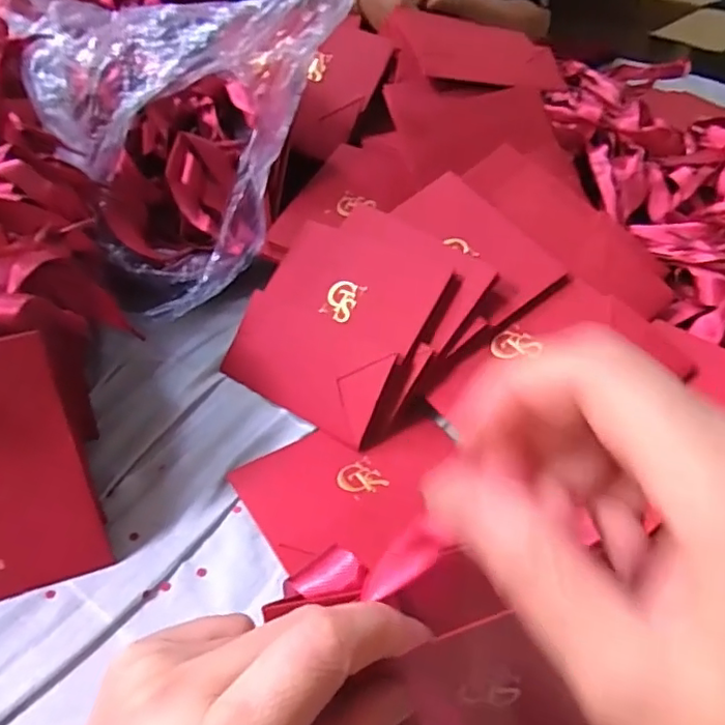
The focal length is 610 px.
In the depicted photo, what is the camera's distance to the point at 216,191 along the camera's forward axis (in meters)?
0.536

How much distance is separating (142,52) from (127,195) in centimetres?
10.9

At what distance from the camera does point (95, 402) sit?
1.442 feet

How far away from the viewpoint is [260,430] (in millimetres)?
422

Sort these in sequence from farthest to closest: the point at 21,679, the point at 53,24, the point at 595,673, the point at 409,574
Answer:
the point at 53,24
the point at 21,679
the point at 409,574
the point at 595,673

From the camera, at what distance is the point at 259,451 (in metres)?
0.408

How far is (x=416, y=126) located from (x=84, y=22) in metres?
0.311

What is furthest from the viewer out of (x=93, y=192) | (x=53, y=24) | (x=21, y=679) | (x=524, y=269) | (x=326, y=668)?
(x=53, y=24)

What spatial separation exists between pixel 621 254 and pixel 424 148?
0.196 metres

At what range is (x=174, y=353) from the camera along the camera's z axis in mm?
481

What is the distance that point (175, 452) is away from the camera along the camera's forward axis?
1.348ft

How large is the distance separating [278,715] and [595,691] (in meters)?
0.072

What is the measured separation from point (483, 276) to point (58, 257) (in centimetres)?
26.8

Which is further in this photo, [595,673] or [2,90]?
[2,90]

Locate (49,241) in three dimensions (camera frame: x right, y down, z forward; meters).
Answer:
(-0.196, -0.075, 0.382)

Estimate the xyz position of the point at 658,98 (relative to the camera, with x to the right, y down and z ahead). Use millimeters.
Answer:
(402, -358, 829)

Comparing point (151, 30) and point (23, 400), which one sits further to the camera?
point (151, 30)

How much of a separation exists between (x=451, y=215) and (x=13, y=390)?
1.046ft

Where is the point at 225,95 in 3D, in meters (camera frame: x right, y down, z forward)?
(-0.125, -0.243, 0.559)

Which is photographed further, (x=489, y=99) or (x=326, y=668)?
(x=489, y=99)

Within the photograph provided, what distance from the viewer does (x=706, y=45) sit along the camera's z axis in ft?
5.078

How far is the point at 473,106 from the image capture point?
0.549 meters

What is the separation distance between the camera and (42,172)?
42.8 centimetres
